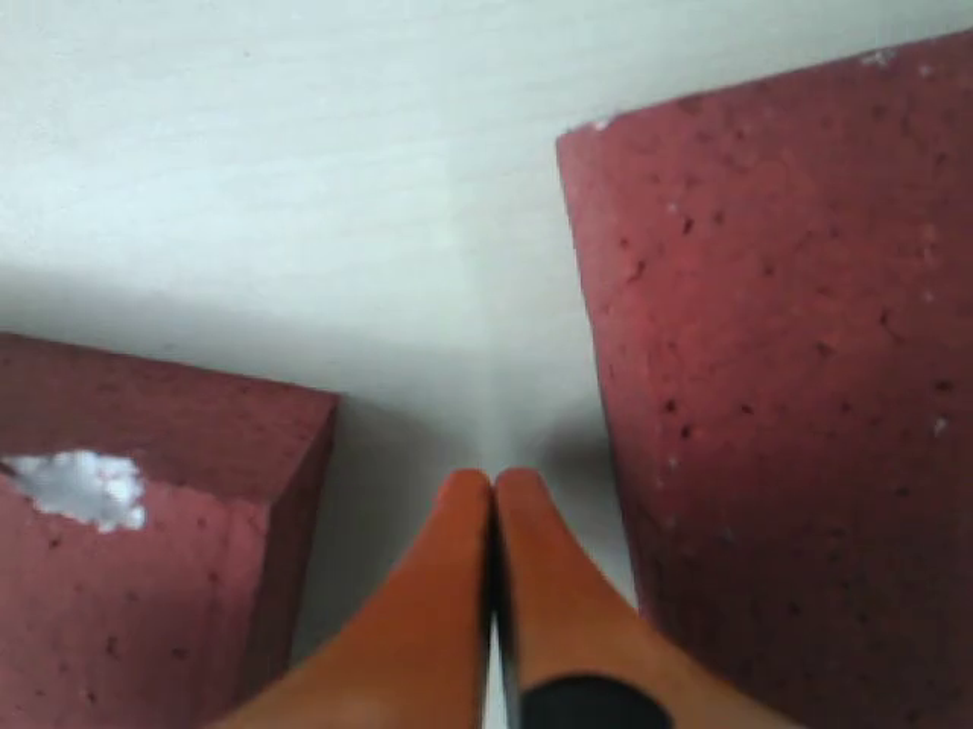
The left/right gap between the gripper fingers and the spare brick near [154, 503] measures 4.4 centimetres left.
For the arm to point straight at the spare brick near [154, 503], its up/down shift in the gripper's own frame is 1.7 centimetres up.
